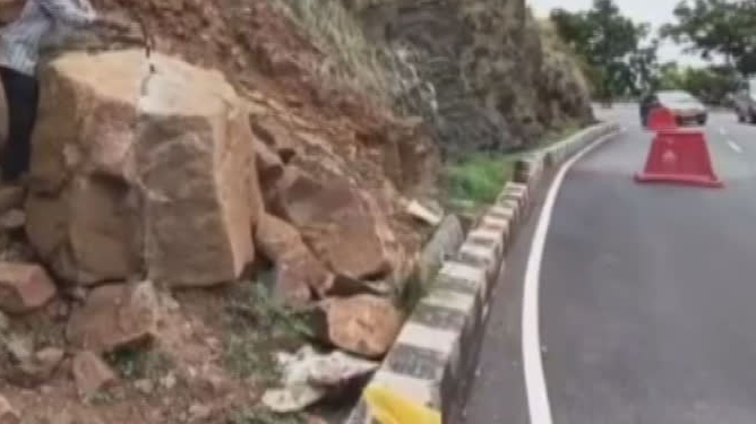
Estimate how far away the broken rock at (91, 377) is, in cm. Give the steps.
Edge pixels: (76, 352), (100, 389)
Physical span ~ 19.1 cm
Span in pixels = sqrt((100 - 76)**2 + (389 - 352)**2) = 44 px
Focal length ~ 1080 px
Depth = focal length * physical span / span in pixels = 1080 * 19.1 / 44 = 468.8 cm
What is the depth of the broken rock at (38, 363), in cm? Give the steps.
Edge pixels: (7, 351), (64, 352)
Physical span ~ 25.2 cm
Span in pixels = sqrt((64 - 7)**2 + (352 - 351)**2) = 57 px
Depth = focal length * physical span / span in pixels = 1080 * 25.2 / 57 = 477.5 cm
